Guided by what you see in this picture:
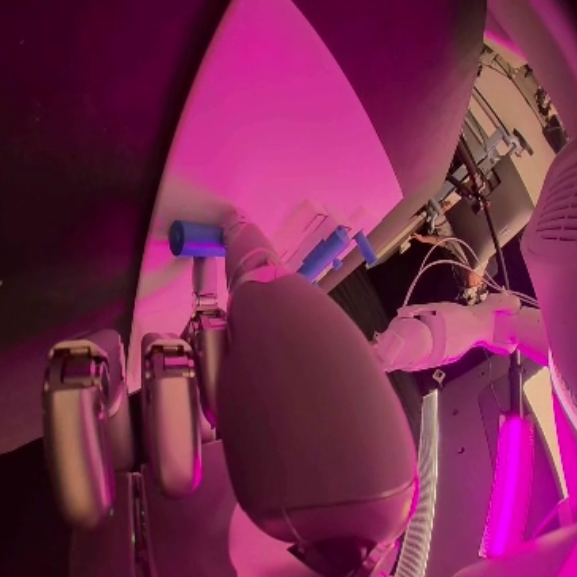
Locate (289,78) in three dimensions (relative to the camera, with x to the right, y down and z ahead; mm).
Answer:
(3, -71, 76)

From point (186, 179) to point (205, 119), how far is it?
0.077 ft

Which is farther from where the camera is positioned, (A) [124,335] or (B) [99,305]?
(A) [124,335]

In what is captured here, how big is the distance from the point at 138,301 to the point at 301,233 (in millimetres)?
129

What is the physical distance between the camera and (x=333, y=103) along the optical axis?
10.1 centimetres

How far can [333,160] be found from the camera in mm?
141

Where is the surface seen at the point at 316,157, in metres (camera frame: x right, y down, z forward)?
(0.019, -0.066, 0.127)

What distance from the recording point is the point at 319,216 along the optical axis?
0.539 feet

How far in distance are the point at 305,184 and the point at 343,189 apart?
0.185 feet

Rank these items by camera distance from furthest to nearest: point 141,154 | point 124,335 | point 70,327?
point 124,335 → point 70,327 → point 141,154

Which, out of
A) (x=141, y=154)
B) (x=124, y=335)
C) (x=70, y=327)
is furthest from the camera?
(x=124, y=335)

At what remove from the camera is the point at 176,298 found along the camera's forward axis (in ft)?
0.48

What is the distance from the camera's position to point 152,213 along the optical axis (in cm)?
8.4

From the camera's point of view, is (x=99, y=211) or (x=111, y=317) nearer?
(x=99, y=211)

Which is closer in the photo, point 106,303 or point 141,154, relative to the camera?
point 141,154

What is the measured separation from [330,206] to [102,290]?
187 millimetres

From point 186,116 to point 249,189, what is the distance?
0.05 m

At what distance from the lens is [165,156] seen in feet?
0.23

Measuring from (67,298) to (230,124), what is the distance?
0.11m

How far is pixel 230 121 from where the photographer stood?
0.07m

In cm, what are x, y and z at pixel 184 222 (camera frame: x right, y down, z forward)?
(-5.0, -2.7, 9.5)

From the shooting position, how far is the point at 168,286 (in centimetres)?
12.8

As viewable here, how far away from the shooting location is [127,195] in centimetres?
7.0
